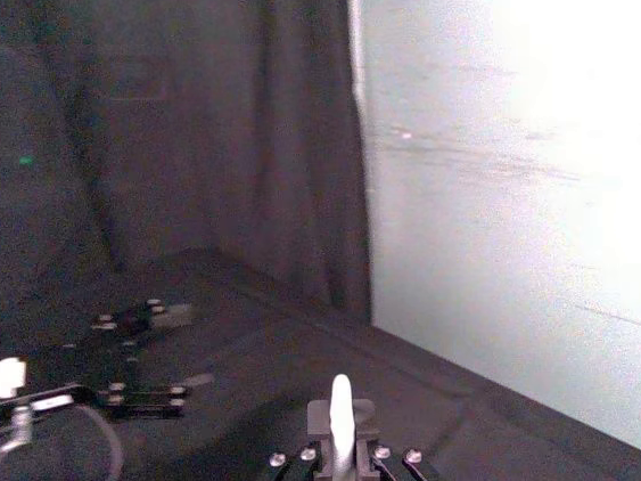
Operator: Depth estimate for the point at (632,377), please. Report lengths in inches. Tell me briefly.
Robot: 25.9 inches.
Operator: Depth estimate for the point at (76,360), please. Report lengths in inches. Tell me briefly.
Robot: 13.2 inches.
Operator: Depth estimate for the point at (430,243), please. Report lengths in inches. Tell me briefly.
Robot: 33.1 inches.
